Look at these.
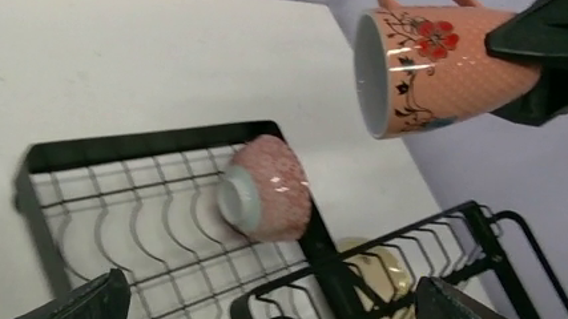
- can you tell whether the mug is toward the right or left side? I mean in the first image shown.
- right
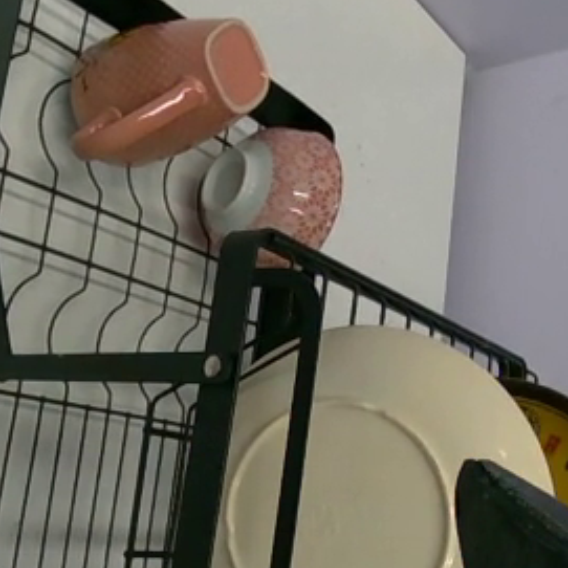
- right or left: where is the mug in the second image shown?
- left
